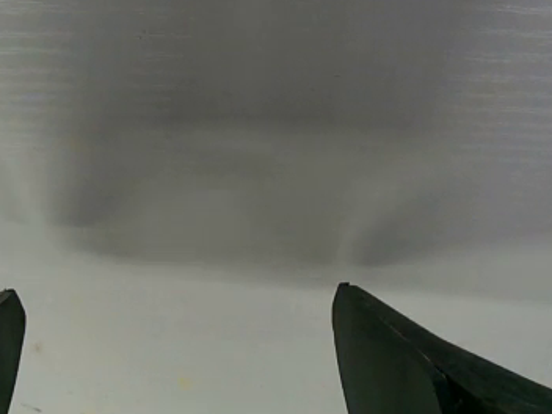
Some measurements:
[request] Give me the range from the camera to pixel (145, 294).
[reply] 17.7 centimeters
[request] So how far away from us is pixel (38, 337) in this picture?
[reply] 20.7 centimeters
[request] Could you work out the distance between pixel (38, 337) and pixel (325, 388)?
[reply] 10.2 centimeters
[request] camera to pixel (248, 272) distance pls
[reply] 16.4 centimeters
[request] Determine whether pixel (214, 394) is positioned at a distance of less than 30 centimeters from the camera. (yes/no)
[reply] Yes
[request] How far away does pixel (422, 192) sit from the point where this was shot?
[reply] 13.5 centimeters
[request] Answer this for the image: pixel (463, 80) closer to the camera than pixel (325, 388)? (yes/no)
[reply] Yes
